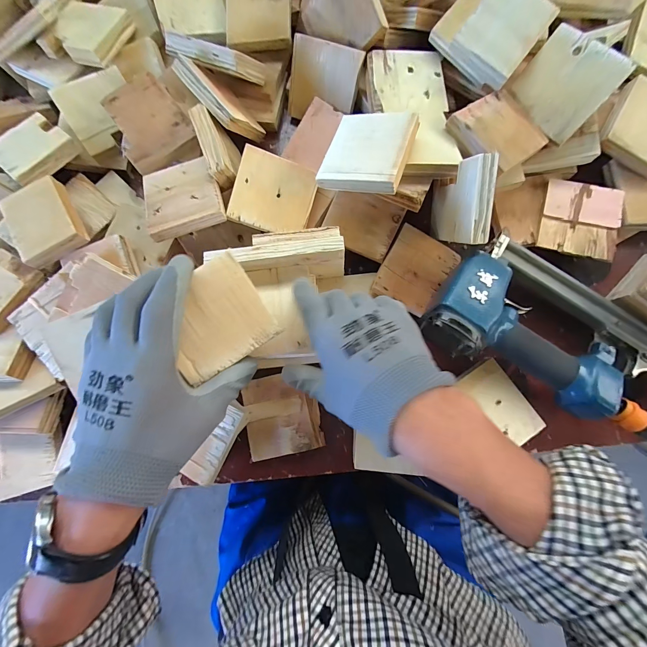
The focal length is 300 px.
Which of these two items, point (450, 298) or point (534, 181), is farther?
point (534, 181)

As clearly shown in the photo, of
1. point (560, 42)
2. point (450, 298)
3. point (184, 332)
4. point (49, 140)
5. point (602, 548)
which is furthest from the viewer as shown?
point (49, 140)

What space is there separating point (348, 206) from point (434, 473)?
289 mm

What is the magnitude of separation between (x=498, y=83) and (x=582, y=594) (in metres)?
0.460

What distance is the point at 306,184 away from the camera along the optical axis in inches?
13.83

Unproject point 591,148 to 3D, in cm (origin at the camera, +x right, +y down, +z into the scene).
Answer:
(30.7, -20.1, 34.0)

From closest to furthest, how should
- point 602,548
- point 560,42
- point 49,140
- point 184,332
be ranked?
point 602,548 → point 184,332 → point 560,42 → point 49,140

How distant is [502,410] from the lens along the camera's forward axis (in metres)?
0.329

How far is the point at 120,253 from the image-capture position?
34.7 cm

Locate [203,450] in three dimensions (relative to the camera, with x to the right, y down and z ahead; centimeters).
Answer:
(-12.7, 13.6, 31.7)

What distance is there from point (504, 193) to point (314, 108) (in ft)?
0.879

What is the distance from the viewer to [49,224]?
33.7cm

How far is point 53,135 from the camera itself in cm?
37.8

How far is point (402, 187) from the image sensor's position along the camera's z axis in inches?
12.62

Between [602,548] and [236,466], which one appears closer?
[602,548]

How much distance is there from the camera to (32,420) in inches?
13.26

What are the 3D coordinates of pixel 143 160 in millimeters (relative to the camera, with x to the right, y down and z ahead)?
(-212, -191, 349)

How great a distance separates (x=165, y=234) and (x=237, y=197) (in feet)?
0.287

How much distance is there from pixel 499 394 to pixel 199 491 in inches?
39.15

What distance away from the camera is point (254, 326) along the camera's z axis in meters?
0.249

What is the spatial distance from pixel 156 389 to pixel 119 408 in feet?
0.076

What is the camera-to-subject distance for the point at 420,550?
0.353 meters

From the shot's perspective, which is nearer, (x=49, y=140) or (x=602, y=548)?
(x=602, y=548)
